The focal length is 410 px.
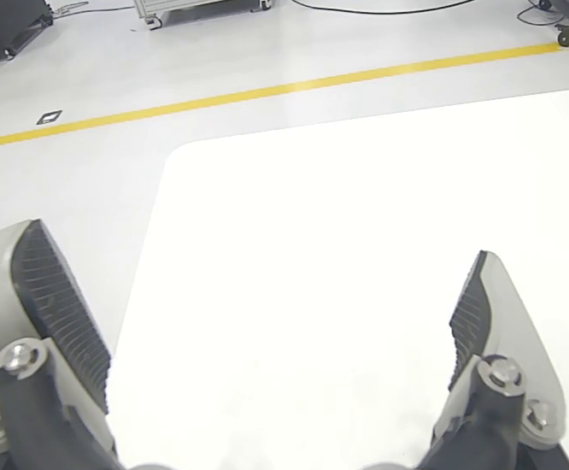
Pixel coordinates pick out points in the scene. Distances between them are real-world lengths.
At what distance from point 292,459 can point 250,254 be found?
0.166 meters

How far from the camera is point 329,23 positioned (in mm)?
2509

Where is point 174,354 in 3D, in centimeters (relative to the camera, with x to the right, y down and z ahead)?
(-8.0, 8.7, 29.7)

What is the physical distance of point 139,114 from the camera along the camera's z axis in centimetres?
217.4

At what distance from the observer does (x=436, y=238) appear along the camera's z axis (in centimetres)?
33.2

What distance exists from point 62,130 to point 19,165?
1.021 ft

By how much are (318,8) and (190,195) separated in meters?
2.784

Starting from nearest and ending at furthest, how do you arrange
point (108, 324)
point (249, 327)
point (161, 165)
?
point (249, 327) → point (108, 324) → point (161, 165)

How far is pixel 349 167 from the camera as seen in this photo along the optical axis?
41.0 centimetres

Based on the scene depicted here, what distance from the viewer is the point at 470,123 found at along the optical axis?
42.8cm

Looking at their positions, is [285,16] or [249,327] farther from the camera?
[285,16]

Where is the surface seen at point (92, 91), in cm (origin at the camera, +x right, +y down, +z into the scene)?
(-119.8, -89.4, 251.6)

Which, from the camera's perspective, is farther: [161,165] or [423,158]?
[161,165]

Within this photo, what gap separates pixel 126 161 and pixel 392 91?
1265mm

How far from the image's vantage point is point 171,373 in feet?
0.941

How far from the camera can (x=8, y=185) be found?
195.5 centimetres

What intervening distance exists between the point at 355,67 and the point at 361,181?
73.60 inches

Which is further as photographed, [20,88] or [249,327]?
[20,88]

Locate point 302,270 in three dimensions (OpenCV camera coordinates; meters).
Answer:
(0.014, 0.029, 0.331)

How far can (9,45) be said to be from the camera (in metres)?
3.581

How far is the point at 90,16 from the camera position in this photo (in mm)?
3769

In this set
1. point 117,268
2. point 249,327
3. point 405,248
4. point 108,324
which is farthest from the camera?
point 117,268

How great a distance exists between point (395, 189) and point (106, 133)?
207.9 centimetres
